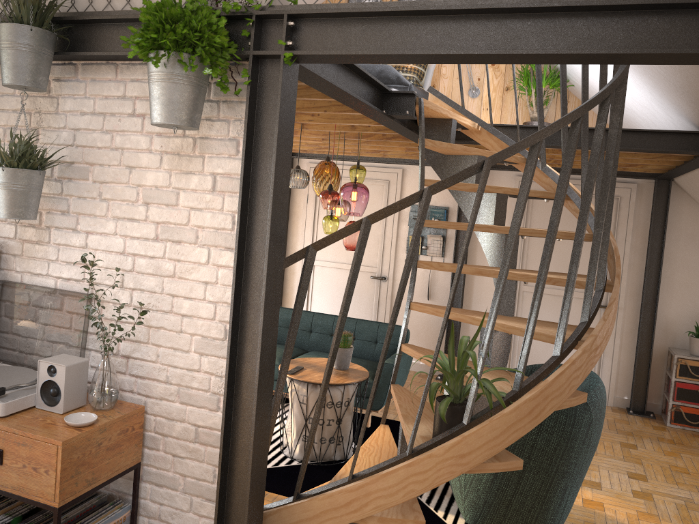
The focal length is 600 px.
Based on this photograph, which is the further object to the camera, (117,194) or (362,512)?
(117,194)

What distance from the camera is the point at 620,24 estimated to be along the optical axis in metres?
1.82

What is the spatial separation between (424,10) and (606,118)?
3.62ft

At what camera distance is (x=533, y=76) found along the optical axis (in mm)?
5716

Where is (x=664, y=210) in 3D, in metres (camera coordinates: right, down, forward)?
(3.12, -0.26, 5.98)

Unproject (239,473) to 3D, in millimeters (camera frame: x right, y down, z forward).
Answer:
(-415, 900, 2291)

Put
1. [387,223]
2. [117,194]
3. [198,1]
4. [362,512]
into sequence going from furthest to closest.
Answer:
[387,223] → [117,194] → [362,512] → [198,1]

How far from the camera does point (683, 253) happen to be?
6.01 meters

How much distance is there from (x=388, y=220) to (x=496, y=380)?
4.53 meters

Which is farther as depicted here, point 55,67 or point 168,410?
point 55,67

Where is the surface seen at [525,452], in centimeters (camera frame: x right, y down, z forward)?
(96, 118, 329)

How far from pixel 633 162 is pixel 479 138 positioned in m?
1.57

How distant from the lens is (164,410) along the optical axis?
2.45 metres

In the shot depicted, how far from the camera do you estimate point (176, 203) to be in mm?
2408

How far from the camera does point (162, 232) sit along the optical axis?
243cm

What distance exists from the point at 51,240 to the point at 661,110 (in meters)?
3.93

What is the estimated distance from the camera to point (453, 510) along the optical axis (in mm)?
3764

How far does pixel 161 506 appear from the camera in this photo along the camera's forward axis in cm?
247

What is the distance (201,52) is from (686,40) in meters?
1.53

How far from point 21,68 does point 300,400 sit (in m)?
2.75

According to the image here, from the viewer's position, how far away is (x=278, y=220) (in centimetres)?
222

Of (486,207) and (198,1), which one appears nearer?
(198,1)

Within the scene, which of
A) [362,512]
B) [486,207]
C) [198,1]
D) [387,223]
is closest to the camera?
[198,1]
